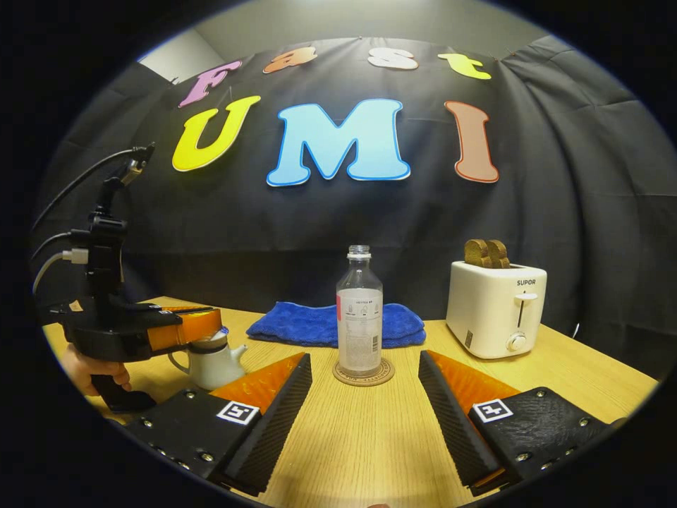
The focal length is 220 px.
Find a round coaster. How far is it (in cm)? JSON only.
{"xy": [379, 378], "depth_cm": 27.2}
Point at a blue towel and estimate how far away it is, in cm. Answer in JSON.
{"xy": [297, 325], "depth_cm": 41.3}
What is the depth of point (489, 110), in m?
0.473
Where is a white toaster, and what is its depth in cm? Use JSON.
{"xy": [495, 300], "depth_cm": 27.4}
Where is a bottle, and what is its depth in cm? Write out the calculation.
Pixel: (360, 290)
Edges: (336, 311), (381, 311)
Size in pixels = 381 - 336 = 45 px
True size: about 5.5 cm
Distance from the camera = focal length * true size / size in pixels = 220 * 5.5 / 45 = 26.9 cm
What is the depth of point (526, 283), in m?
0.256
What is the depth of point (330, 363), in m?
0.321
